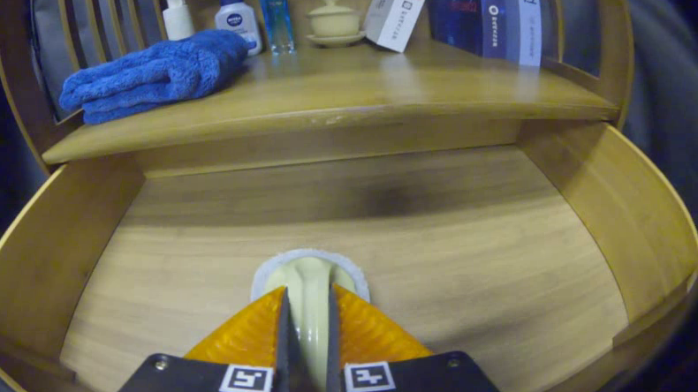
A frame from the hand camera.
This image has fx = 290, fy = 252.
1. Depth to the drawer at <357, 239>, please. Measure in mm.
The drawer at <357, 239> appears at a camera distance of 235 millimetres.
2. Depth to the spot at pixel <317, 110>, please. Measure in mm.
The spot at pixel <317, 110> appears at a camera distance of 157 millimetres.
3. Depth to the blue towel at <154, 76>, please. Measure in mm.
The blue towel at <154, 76> appears at a camera distance of 170 millimetres.
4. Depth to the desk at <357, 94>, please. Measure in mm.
The desk at <357, 94> appears at a camera distance of 176 millimetres.
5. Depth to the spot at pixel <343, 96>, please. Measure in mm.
The spot at pixel <343, 96> appears at a camera distance of 173 millimetres.
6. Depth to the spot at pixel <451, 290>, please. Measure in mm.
The spot at pixel <451, 290> appears at a camera distance of 192 millimetres.
